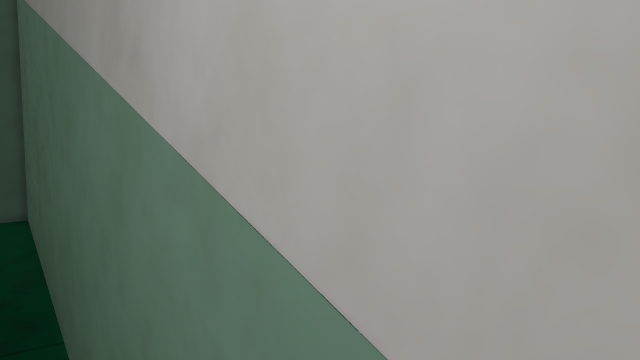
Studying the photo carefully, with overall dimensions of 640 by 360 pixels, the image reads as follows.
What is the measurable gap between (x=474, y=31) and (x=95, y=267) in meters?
1.288

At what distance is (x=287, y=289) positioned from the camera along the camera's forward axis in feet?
1.825

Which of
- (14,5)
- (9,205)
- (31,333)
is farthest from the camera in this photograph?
(9,205)

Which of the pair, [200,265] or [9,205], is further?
[9,205]

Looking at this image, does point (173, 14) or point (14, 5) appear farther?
point (14, 5)

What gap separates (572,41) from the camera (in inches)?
11.13

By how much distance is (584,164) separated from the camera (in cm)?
28.3

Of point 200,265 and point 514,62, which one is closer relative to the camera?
point 514,62

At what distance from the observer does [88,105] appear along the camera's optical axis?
4.315ft

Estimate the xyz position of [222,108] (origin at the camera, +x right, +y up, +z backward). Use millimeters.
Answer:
(-115, 85, -660)

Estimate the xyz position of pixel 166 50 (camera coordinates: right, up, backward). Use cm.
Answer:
(-22.4, 18.9, -81.5)

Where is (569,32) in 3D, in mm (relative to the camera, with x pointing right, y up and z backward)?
(127, 75, -284)

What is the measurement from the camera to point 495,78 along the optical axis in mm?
325

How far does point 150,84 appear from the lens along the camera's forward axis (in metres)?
0.894

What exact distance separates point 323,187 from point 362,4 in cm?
15.7

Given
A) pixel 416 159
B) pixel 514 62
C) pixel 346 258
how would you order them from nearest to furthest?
1. pixel 514 62
2. pixel 416 159
3. pixel 346 258

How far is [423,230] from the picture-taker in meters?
0.386

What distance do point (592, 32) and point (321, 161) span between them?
0.847ft

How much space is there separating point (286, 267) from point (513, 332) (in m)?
0.270

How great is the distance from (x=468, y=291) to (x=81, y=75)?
4.106 feet

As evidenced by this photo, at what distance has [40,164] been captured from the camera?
219.8cm

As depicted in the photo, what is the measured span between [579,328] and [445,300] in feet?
0.316

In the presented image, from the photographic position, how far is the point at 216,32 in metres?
0.657
